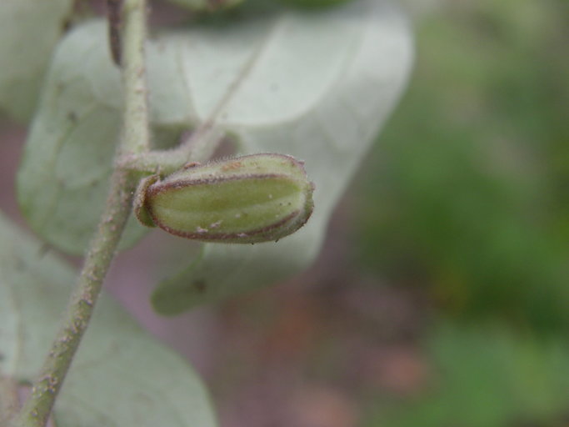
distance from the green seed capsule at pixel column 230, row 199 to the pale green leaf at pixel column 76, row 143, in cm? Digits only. 3
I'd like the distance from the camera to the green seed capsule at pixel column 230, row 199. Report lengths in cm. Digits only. 7
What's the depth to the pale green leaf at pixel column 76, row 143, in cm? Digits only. 10
